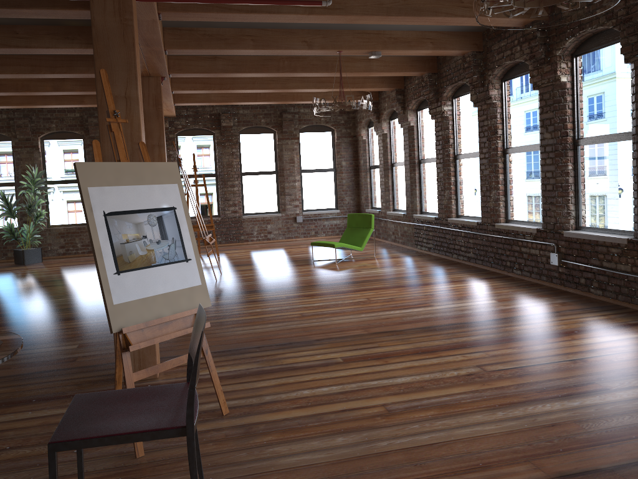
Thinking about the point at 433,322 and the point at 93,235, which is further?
the point at 433,322

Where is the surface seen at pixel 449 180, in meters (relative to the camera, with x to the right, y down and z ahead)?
(2.18, -0.56, 9.24)

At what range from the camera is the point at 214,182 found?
1335cm

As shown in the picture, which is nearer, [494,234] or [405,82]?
[494,234]

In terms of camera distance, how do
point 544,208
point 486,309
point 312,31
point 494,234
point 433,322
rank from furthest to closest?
point 494,234 > point 312,31 > point 544,208 > point 486,309 > point 433,322

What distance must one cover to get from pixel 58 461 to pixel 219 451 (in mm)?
833

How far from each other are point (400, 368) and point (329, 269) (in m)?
4.86

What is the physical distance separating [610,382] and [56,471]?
132 inches

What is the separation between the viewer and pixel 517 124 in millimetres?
7486

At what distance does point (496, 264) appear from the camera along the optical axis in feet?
25.8

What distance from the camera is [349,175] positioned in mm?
13961

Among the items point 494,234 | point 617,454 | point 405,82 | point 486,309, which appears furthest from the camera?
point 405,82

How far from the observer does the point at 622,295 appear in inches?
219

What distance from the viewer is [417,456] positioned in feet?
9.04

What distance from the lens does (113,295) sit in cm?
298

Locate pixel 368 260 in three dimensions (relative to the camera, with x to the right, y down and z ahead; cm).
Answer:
(86, 81, 962)

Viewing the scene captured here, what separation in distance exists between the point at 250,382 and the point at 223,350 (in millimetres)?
863

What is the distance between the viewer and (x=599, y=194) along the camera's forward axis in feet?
19.8

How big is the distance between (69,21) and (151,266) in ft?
14.7

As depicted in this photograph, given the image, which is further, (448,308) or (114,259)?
(448,308)

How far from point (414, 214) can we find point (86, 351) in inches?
277

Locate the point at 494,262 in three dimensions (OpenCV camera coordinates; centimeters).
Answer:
(251, 69, 790)

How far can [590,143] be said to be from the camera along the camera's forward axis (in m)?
6.11
